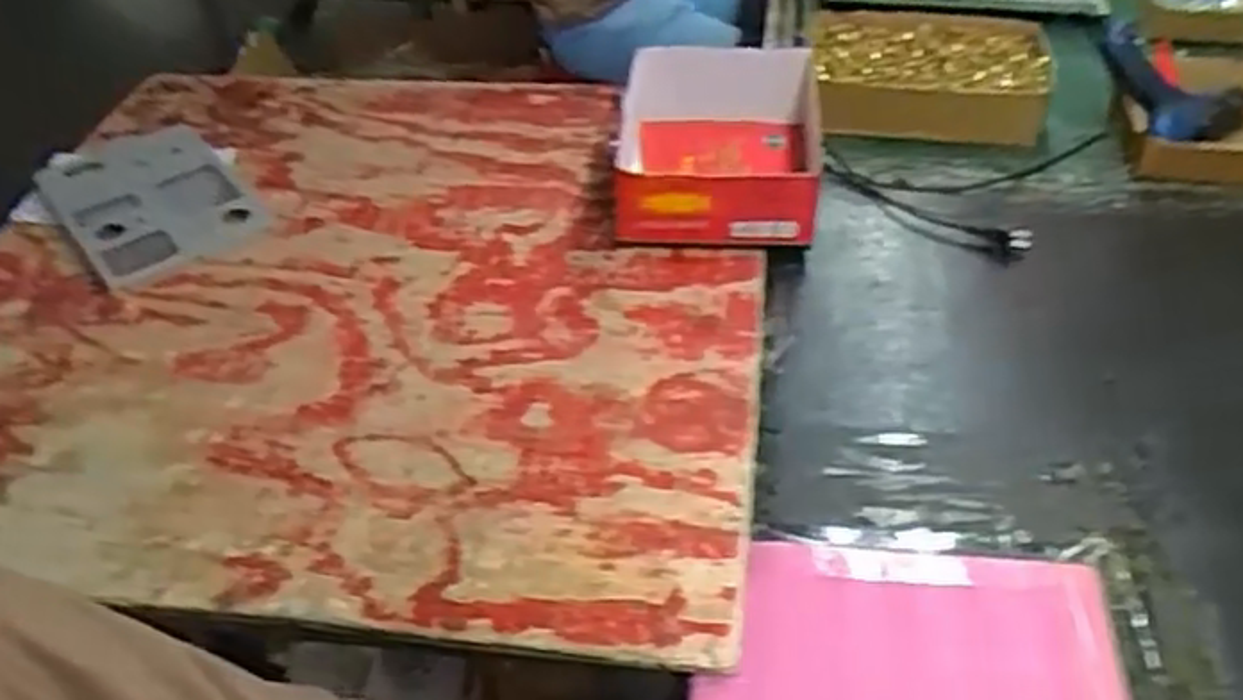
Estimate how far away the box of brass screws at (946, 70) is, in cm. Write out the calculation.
Edge pixels: (815, 65), (1051, 82)
Physical size: about 28.1 cm
Apparent size = sqrt((1051 - 815)^2 + (82 - 65)^2) = 237 px
Focal length: about 1110 px
Distance = focal length * physical size / apparent size = 1110 * 28.1 / 237 = 131.6 cm
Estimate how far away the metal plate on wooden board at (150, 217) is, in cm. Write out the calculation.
Edge pixels: (67, 234), (235, 170)
Physical size: about 19.8 cm
Apparent size = sqrt((235 - 67)^2 + (234 - 170)^2) = 180 px
Distance = focal length * physical size / apparent size = 1110 * 19.8 / 180 = 122.1 cm
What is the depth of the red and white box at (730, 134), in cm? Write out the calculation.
Edge pixels: (616, 146), (822, 147)
Physical size: about 21.7 cm
Apparent size = sqrt((822 - 616)^2 + (147 - 146)^2) = 206 px
Distance = focal length * physical size / apparent size = 1110 * 21.7 / 206 = 116.9 cm
